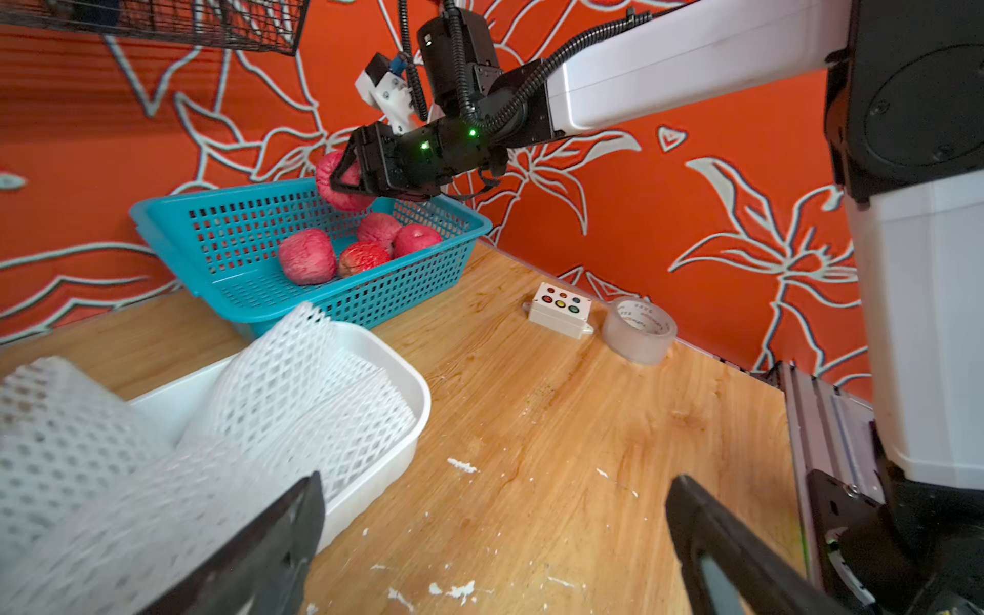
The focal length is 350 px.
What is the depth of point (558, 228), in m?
0.693
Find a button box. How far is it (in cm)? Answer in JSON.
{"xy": [560, 308], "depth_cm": 50.0}
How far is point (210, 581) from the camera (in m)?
0.062
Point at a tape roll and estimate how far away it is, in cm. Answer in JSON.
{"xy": [638, 331], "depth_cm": 46.8}
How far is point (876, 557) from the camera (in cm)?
28.0
